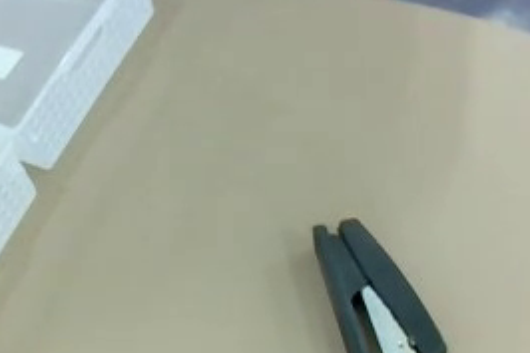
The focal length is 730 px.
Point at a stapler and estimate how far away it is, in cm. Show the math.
Pixel: (365, 282)
Edges: (336, 314), (411, 289)
Size in pixels = √((411 − 336)² + (314 − 289)²) = 79 px
Real size ≈ 5.3 cm
Depth = focal length × real size / size in pixels = 730 × 5.3 / 79 = 49.0 cm
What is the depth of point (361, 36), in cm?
58.9
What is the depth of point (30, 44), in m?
0.691
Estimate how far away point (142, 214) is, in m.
0.568
